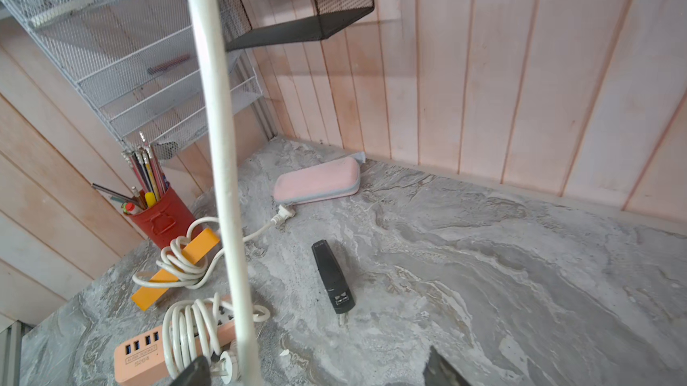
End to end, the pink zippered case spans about 171 mm.
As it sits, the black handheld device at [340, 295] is 44 mm tall.
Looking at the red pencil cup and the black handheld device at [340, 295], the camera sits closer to the black handheld device.
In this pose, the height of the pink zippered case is 41 mm.
